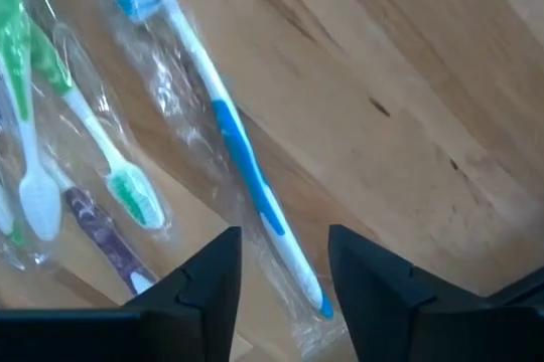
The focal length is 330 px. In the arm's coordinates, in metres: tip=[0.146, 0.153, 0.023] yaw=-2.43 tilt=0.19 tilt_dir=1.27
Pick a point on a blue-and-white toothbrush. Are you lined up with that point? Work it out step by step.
Blue-and-white toothbrush: at (258, 188)
Where the gripper would land: (297, 187)
Gap right in the image ≈ -0.017 m
Gap up in the image ≈ 0.000 m
Image right, in the arm's axes = (cos(yaw), sin(yaw)) = (cos(-2.43), sin(-2.43)) = (-0.757, -0.653)
Image up, in the arm's axes = (-sin(yaw), cos(yaw)) = (0.653, -0.757)
Move = gap right · image right + gap up · image up = -0.017 · (-0.757, -0.653) + 0.000 · (0.653, -0.757) = (0.013, 0.011) m
Goal = tip + move = (0.146, 0.153) + (0.013, 0.011) = (0.159, 0.164) m
Length of the move = √(0.013² + 0.011²) = 0.017 m
Lined up (within 0.02 m)? 0.017 < 0.02, so yes
